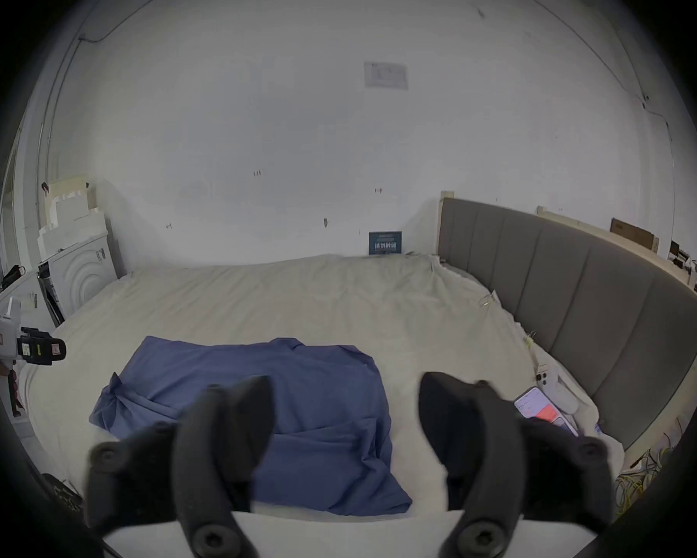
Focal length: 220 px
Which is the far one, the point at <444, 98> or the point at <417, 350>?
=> The point at <444, 98>
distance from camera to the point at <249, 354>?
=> Approximately 44.5cm
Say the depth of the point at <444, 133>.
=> Approximately 91.2cm
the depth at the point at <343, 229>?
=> Approximately 111.0cm
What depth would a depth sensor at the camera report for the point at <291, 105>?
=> Approximately 83.2cm
